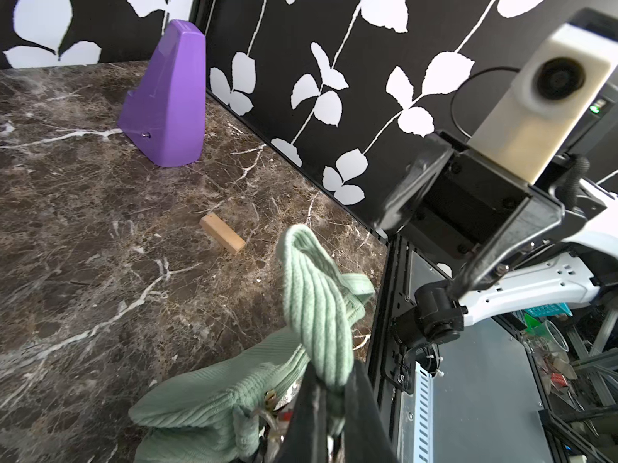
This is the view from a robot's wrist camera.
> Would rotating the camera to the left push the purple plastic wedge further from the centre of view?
No
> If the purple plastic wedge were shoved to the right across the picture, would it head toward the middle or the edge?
The middle
